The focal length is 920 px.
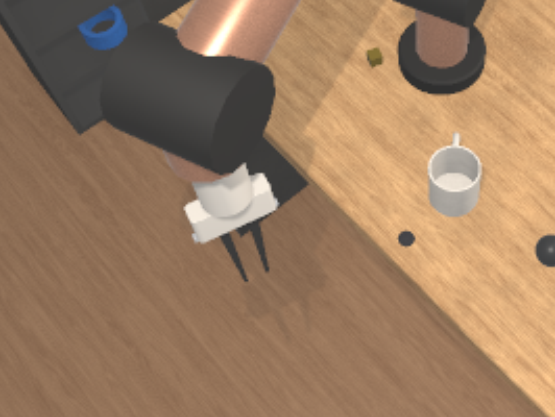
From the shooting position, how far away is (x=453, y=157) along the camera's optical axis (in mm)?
1235

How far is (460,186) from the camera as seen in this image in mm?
1262

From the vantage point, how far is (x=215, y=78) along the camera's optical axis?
752mm

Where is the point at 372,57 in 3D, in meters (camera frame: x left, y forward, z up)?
(-0.141, 1.363, 0.227)

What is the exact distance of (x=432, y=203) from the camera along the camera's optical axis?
1248 millimetres

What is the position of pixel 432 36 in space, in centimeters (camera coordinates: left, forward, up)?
(-21.6, 125.8, 24.1)

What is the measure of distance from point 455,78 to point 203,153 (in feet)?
2.12

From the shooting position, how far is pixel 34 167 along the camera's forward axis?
7.660 feet

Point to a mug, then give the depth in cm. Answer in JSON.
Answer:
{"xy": [453, 174], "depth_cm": 127.2}

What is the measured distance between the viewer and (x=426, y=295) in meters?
1.21

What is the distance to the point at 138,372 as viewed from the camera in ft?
6.75

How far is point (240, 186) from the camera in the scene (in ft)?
2.89
